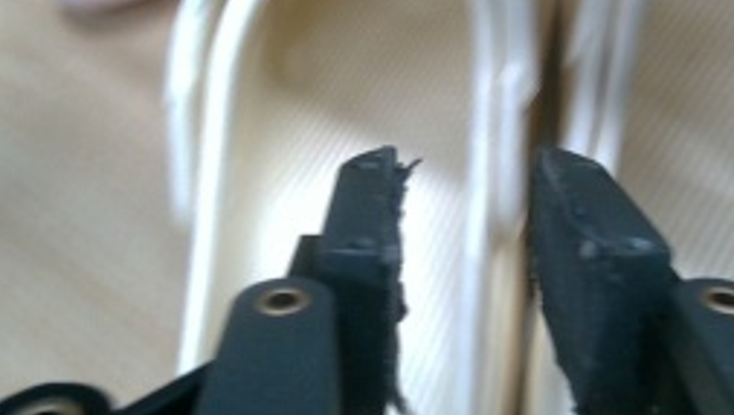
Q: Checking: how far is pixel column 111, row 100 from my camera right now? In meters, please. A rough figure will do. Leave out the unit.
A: 0.28
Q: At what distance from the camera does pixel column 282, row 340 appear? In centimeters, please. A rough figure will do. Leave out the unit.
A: 7
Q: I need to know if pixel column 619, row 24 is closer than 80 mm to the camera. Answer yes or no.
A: No.
